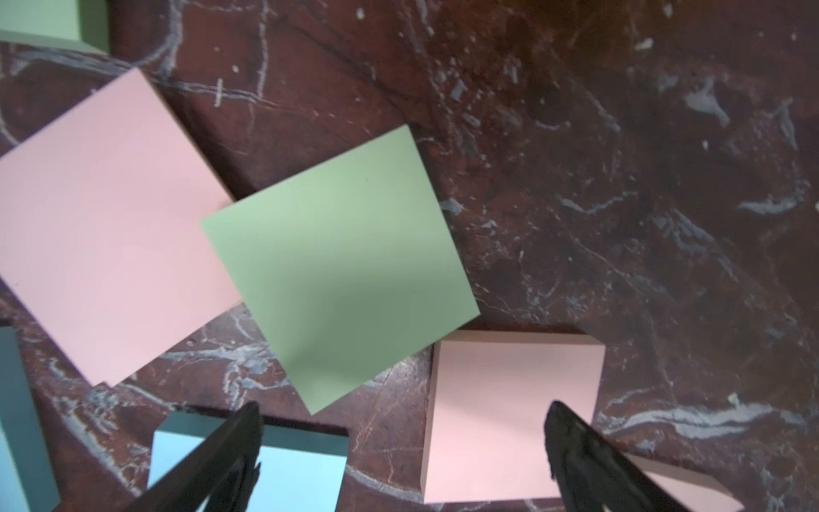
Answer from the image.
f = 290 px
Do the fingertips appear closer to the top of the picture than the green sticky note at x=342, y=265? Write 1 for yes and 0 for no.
0
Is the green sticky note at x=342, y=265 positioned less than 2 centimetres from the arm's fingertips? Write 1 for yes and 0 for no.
0
